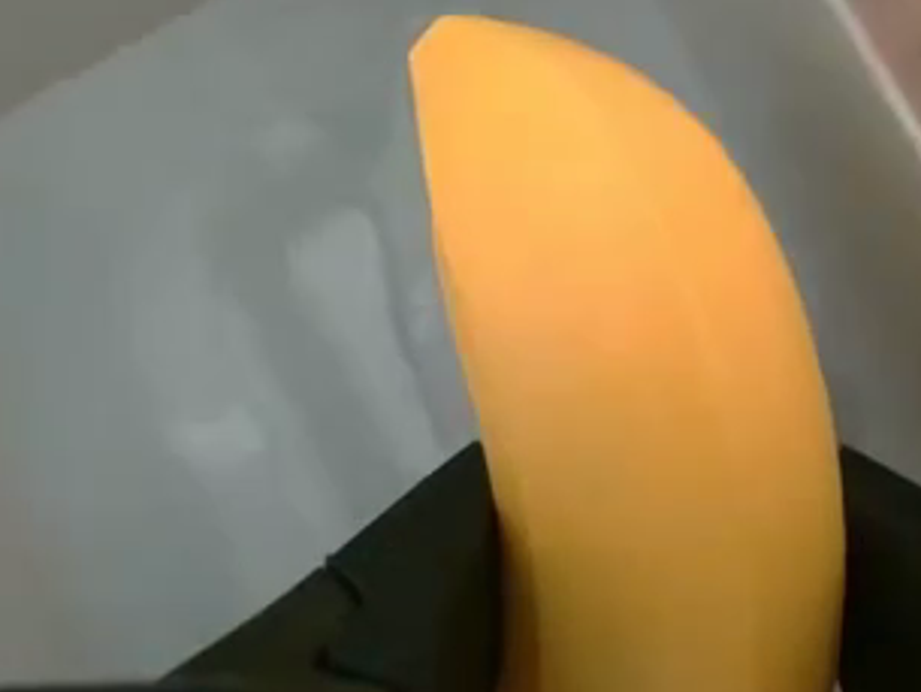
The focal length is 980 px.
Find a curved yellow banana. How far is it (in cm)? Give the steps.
Location: (626, 318)
Endpoints: (486, 448), (829, 418)
Size in pixels = √((829 - 486)² + (448 - 418)²) = 344 px
Physical size ≈ 3.0 cm
Distance from the camera = focal length · physical size / size in pixels = 980 · 3.0 / 344 = 8.5 cm
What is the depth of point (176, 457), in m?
0.149
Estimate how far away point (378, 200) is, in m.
0.150
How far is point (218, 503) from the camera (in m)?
0.148
